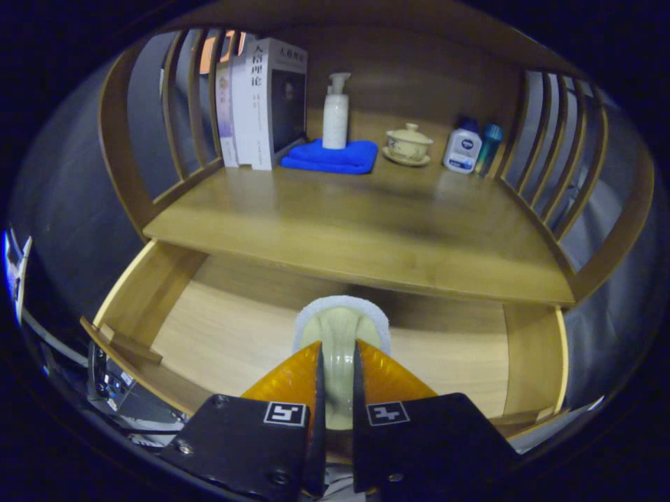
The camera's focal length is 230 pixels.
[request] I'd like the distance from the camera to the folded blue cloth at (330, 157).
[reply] 0.315 m.
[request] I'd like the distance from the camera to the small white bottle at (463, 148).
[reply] 0.330 m.
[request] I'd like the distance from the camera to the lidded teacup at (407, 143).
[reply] 0.320 m.
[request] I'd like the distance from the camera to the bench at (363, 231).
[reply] 0.211 m.
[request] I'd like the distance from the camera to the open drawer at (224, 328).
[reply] 0.247 m.
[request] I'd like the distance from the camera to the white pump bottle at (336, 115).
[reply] 0.330 m.
